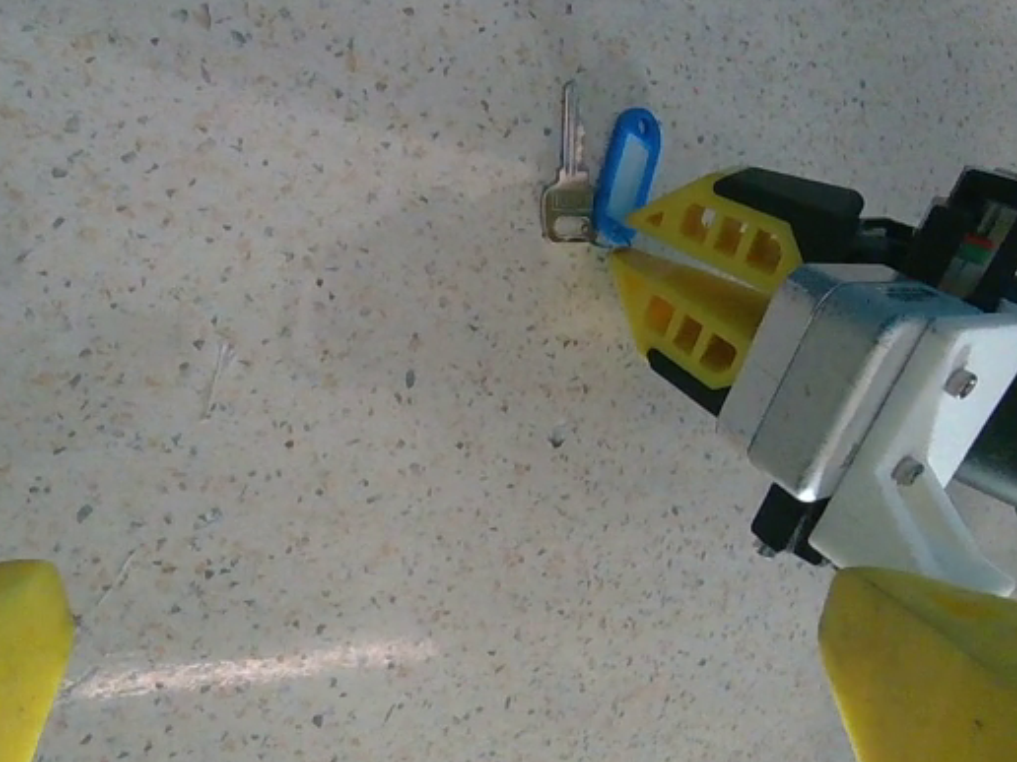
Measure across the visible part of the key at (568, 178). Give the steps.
True span ≈ 5.2 cm
Endpoints: (568, 81), (568, 241)
Apparent span = 241 − 81 = 160 px
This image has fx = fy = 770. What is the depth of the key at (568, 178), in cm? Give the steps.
Depth = focal length × true span / apparent span = 770 × 5.2 / 160 = 25.0 cm
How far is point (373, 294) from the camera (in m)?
0.222
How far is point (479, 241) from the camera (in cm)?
23.9
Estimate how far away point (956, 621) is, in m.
0.073
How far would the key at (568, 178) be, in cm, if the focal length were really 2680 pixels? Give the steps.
Depth = focal length × true span / apparent span = 2680 × 5.2 / 160 = 87.1 cm
